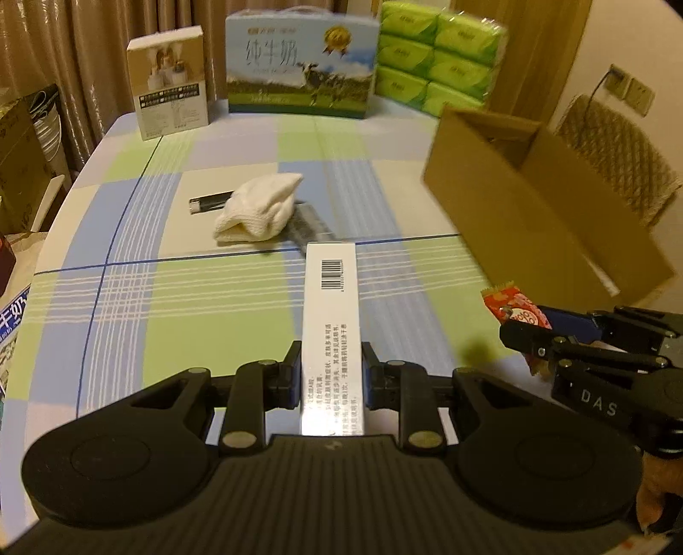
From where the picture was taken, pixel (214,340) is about 279 millimetres away.
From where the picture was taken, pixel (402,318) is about 317 millimetres away.
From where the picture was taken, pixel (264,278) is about 330 millimetres away.
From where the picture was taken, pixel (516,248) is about 299 millimetres away.
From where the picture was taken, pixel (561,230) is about 232 millimetres away.
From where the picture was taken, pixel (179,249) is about 341 millimetres away.
